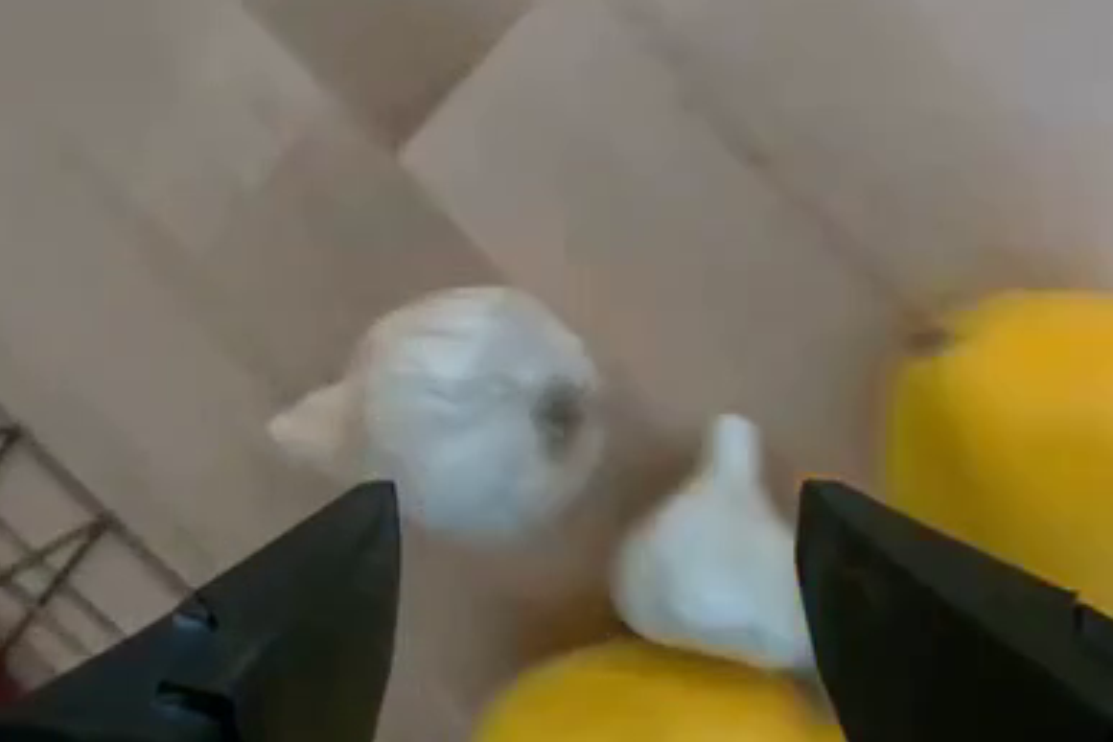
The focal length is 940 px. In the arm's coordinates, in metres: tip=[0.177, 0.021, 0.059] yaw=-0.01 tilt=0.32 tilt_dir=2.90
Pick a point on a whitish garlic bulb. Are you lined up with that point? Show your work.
Whitish garlic bulb: pixel (455, 415)
Where the gripper would land: (681, 381)
Error right in the image ≈ -0.029 m
Error up in the image ≈ 0.003 m
Image right, in the arm's axes = (cos(yaw), sin(yaw)) = (cos(-0.01), sin(-0.01)) = (1.000, -0.010)
Image up, in the arm's axes = (-sin(yaw), cos(yaw)) = (0.010, 1.000)
Move = error right * image right + error up * image up = -0.029 * (1.000, -0.010) + 0.003 * (0.010, 1.000) = (-0.029, 0.003) m
Target = tip + move = (0.177, 0.021) + (-0.029, 0.003) = (0.148, 0.024) m
Distance to move = sqrt((-0.029)^2 + 0.003^2) = 0.029 m
Lined up (within 0.02 m)? 0.029 >= 0.02, so no
